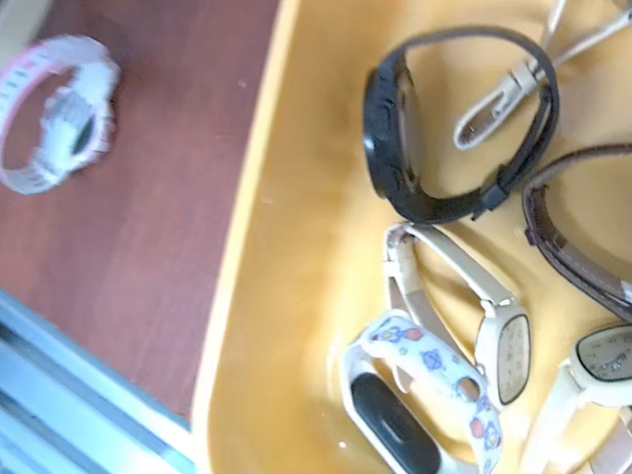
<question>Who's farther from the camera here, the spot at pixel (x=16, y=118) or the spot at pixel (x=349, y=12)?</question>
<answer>The spot at pixel (x=16, y=118).</answer>
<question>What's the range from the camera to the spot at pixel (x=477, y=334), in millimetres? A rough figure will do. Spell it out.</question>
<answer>Two hundred five millimetres.</answer>
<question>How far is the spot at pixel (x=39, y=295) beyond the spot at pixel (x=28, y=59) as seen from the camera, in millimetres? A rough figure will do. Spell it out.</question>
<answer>Fifty millimetres.</answer>
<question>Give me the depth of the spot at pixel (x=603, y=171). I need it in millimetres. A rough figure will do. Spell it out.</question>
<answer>One hundred eighty-seven millimetres.</answer>
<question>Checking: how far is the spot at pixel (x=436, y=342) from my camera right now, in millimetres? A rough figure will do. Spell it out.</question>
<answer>One hundred eighty-five millimetres.</answer>
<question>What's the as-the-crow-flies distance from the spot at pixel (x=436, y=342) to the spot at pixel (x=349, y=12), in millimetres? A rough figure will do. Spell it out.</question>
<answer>One hundred fifteen millimetres.</answer>
